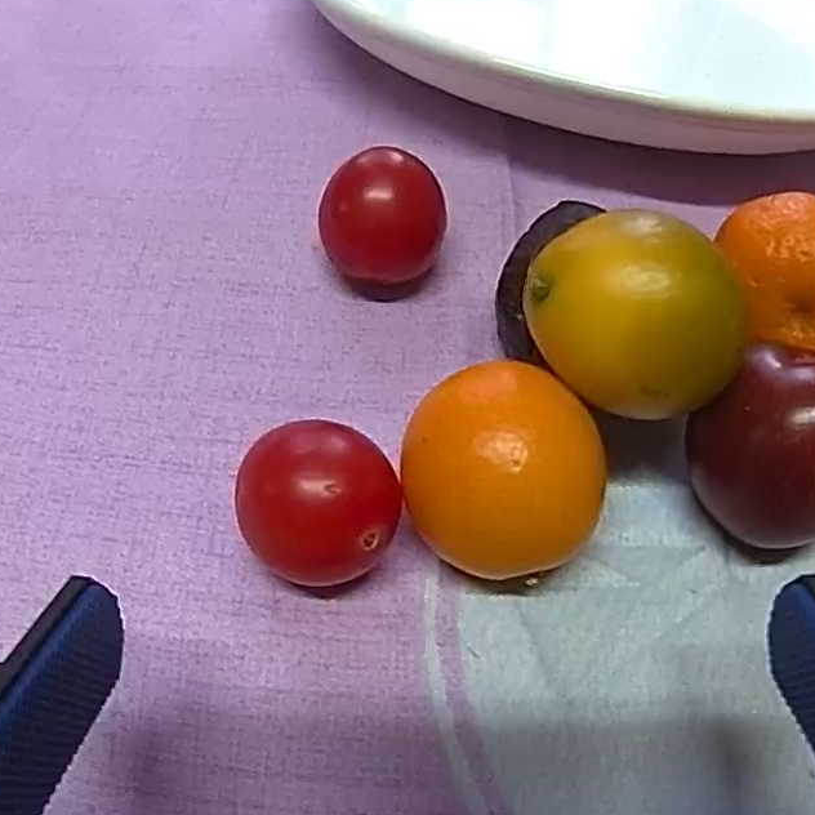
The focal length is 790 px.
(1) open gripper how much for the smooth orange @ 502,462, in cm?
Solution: About 3.5 centimeters across.
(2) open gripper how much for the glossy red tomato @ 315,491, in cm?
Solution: About 2.9 centimeters across.
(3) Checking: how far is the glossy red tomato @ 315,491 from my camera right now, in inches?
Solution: Depth: 5.1 inches.
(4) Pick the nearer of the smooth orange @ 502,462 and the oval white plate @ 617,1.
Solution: Going with the smooth orange.
